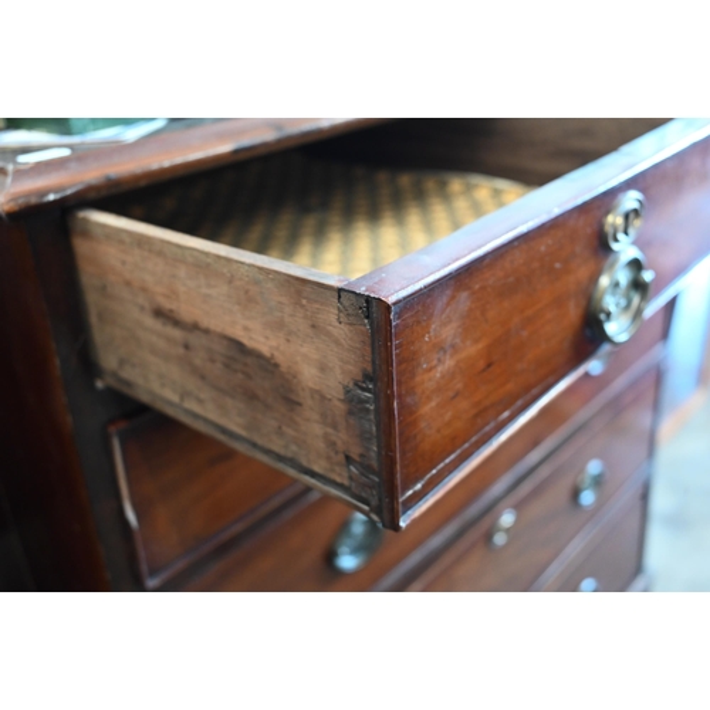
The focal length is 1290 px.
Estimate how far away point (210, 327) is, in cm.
75.6
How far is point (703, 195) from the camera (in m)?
0.904
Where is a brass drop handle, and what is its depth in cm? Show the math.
Position in the image: (621, 296)
Endpoints: (607, 341), (635, 247)
Span in pixels = √((635 - 607)² + (341 - 247)²) = 98 px
Real span ≈ 6.3 cm
Distance from the camera = focal length × real span / span in pixels = 1290 × 6.3 / 98 = 82.9 cm
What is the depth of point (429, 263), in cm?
70.0
